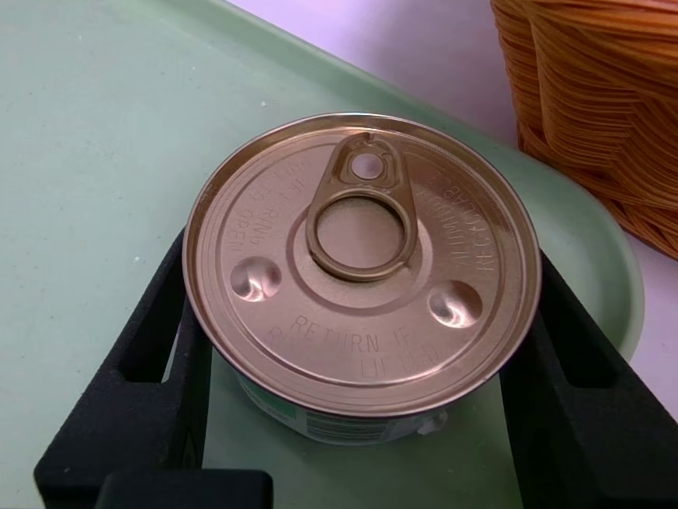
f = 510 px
closest to lens, point (450, 371) or point (218, 476):
Point (218, 476)
measured distance point (218, 476) to point (606, 304):
11 cm
closest between point (232, 180) and point (606, 304):
Point (232, 180)
farther-by point (165, 137) vs point (49, 484):
9 cm
distance from camera to point (303, 306):
9 cm
